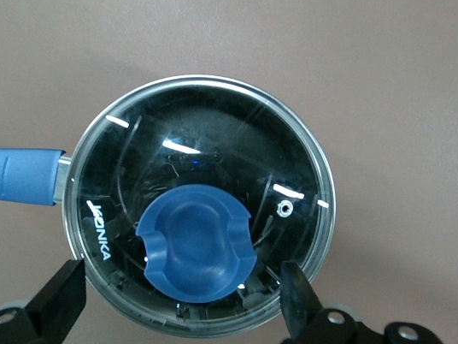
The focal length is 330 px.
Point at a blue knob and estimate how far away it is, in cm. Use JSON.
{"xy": [196, 251], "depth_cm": 17.2}
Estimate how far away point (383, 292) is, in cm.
30.6
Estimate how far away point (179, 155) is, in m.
0.210
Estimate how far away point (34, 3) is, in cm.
27.6
